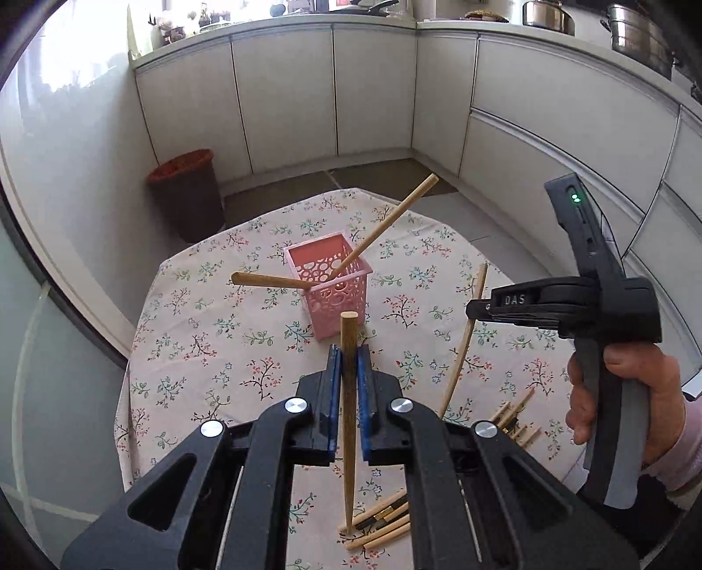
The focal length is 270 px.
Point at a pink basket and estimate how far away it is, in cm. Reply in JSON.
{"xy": [310, 260], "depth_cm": 32.3}
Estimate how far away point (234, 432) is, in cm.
7.1
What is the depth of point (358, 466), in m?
0.234
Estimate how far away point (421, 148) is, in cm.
119.7
